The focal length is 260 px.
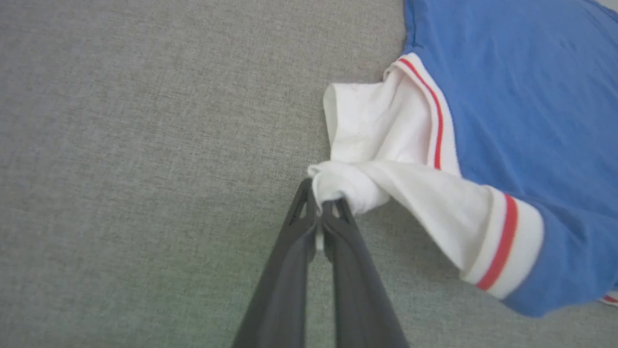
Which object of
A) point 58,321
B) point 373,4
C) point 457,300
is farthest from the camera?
point 373,4

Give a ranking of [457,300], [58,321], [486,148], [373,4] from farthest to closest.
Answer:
[373,4] > [486,148] > [457,300] > [58,321]

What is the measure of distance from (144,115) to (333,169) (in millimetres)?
100

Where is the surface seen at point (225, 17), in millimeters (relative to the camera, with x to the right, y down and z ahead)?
(-51, -96, 151)

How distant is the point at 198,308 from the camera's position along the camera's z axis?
0.357 feet

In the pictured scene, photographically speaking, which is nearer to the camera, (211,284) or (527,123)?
(211,284)

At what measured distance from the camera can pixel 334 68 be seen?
152mm

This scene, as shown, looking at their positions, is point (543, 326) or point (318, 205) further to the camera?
point (543, 326)

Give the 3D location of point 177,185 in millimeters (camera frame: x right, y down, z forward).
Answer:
(-62, 5, 119)

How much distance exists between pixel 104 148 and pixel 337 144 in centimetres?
11.4

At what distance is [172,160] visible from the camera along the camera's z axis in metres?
0.121

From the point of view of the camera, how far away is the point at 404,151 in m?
0.133

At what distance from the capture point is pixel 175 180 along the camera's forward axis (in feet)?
0.390

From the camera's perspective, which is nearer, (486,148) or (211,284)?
(211,284)

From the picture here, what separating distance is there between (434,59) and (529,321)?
162 millimetres

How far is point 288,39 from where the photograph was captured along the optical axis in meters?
0.152

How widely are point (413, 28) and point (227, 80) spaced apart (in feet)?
0.438

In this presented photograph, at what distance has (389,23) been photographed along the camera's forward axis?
0.174m

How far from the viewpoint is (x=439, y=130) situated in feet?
0.456

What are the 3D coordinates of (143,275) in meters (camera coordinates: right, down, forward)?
(-0.071, 0.044, 0.108)

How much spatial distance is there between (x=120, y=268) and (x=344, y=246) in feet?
0.328

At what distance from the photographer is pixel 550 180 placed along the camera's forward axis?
153 millimetres

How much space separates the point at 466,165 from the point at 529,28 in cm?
16.4
